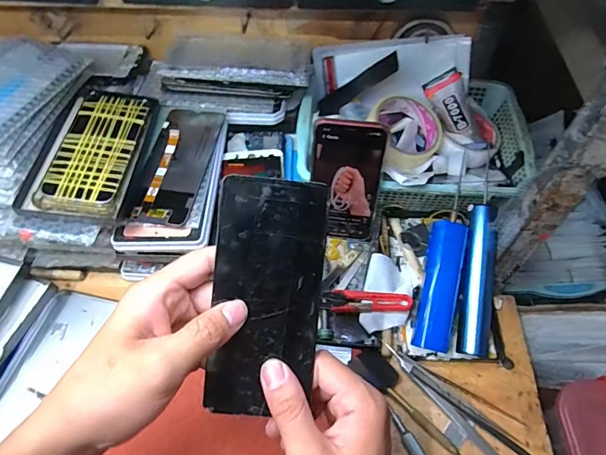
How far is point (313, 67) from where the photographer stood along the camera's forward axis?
529mm

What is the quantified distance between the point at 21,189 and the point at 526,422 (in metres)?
0.533

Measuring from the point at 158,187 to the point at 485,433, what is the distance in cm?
40.7

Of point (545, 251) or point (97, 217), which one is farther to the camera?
point (545, 251)

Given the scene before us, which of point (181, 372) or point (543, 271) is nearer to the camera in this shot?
point (181, 372)

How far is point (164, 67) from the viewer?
46.6 centimetres

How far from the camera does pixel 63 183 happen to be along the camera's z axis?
1.344 feet

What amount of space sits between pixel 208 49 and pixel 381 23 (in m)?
0.210

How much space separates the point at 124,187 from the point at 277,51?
25.5 cm

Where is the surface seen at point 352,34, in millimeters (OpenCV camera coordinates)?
(60, -237, 508)

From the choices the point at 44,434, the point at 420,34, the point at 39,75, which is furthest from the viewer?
the point at 420,34

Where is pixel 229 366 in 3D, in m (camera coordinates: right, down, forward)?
(-0.049, 0.093, 0.277)

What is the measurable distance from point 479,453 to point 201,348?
288 mm

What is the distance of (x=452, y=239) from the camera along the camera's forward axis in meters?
0.422

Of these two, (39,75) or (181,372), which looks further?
(39,75)

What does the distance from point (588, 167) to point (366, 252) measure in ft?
0.776

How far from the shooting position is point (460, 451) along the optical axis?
375 millimetres

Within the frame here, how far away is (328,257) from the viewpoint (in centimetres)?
48.7

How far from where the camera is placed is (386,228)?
494 millimetres

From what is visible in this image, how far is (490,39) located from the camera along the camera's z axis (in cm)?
49.8

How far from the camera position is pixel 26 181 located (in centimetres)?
41.1

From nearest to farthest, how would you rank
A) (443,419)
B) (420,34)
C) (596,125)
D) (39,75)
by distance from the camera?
1. (596,125)
2. (443,419)
3. (39,75)
4. (420,34)

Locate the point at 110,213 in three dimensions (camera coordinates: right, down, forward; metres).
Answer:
(-0.191, -0.014, 0.409)
